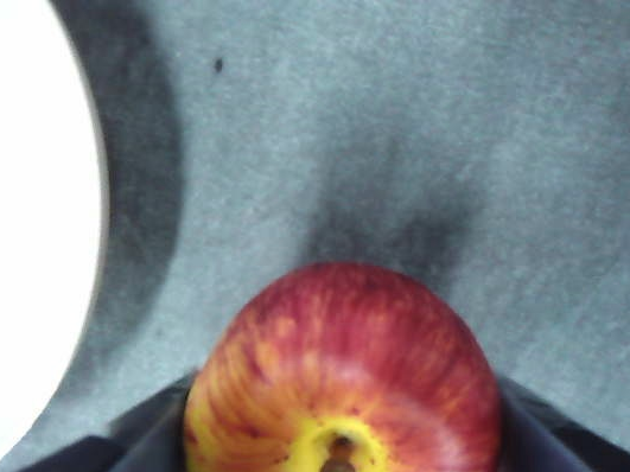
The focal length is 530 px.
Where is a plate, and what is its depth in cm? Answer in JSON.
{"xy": [31, 218], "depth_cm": 16.6}
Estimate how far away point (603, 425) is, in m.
0.16
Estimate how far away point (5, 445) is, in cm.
15.3
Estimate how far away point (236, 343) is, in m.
0.11
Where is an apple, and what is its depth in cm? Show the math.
Pixel: (342, 408)
Opposite edges: (185, 415), (498, 415)
Size in the image = 498 - 185 = 313 px
Real size: about 6.3 cm
Distance = focal length * real size / size in the image = 530 * 6.3 / 313 = 10.7 cm
